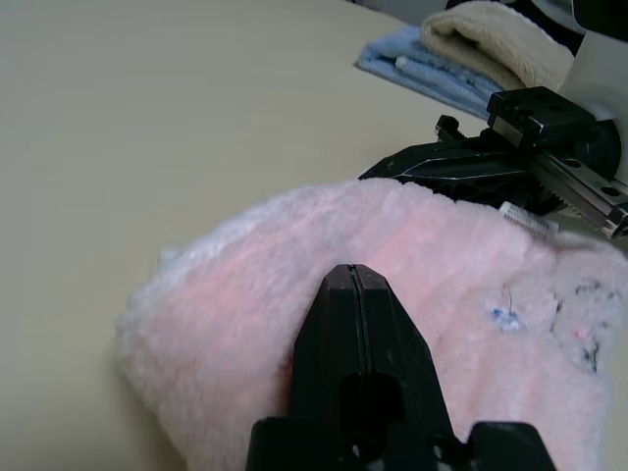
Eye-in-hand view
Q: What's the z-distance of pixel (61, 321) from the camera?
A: 13.1 cm
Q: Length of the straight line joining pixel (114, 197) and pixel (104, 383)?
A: 9.6 cm
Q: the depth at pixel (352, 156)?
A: 26.5 cm
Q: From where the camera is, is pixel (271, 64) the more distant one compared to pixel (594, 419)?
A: yes
